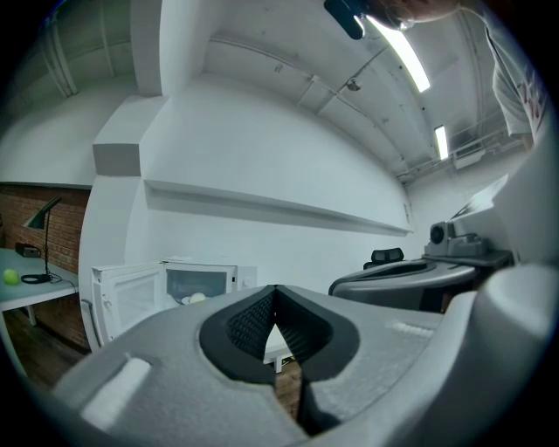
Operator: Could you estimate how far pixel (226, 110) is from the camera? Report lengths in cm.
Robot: roughly 98.1cm
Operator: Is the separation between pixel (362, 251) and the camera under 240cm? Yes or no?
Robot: yes
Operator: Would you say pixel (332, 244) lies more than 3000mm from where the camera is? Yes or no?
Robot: no
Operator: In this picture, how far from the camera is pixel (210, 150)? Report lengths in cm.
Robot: roughly 84.3cm
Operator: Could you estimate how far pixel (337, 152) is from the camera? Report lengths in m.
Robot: roughly 1.608m
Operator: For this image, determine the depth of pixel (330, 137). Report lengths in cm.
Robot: roughly 164.0cm
